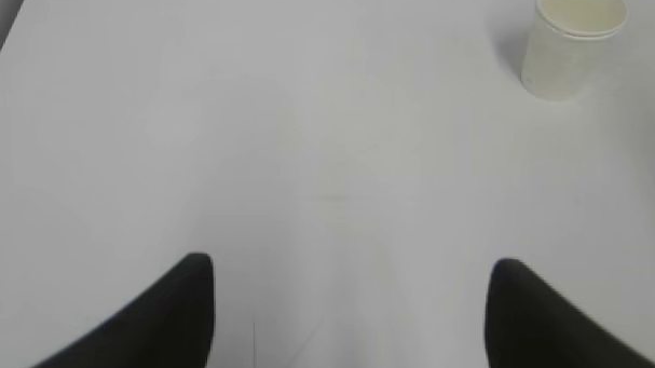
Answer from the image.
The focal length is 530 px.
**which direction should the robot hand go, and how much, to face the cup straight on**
Right 7.1 in and up 0.6 in

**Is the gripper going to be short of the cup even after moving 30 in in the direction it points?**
No

